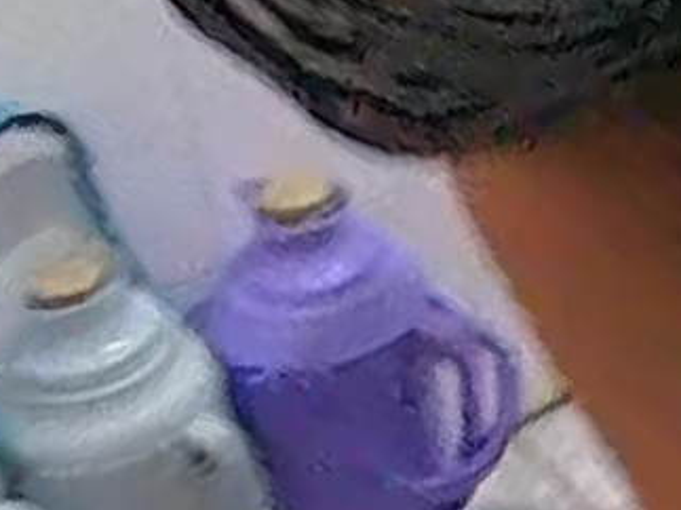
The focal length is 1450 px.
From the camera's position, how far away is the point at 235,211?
948 mm

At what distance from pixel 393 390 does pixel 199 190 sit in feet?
0.601

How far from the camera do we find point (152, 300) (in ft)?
3.046

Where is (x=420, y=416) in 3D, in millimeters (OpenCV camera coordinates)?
(54, 109, 977)

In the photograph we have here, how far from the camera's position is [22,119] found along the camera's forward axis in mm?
887

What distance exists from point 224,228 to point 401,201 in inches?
4.65

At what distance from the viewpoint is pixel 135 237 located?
93.1cm

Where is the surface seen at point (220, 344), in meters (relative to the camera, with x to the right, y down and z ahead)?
(-0.075, 0.057, 0.938)

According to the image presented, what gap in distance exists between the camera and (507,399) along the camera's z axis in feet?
3.252

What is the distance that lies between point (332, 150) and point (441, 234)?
93 mm

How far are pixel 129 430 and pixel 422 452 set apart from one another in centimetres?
19.6

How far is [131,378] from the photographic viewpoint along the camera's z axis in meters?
0.918

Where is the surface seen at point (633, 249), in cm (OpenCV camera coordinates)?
(11.0, -0.2, 53.7)

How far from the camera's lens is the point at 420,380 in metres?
0.976

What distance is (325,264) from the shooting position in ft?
3.140

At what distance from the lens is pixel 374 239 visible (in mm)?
965

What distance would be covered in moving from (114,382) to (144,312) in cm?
4.7

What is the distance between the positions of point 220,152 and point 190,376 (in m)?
0.146
